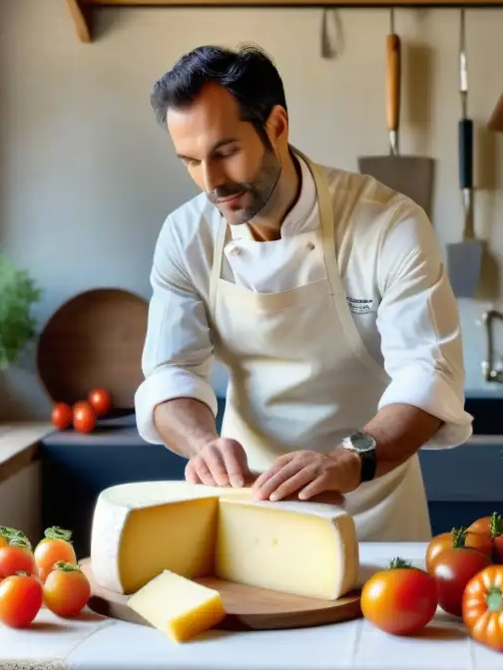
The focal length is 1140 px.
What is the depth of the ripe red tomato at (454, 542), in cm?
150.7
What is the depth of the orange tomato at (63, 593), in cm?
141.2
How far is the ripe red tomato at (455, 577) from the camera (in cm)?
141.6
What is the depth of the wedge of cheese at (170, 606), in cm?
138.4
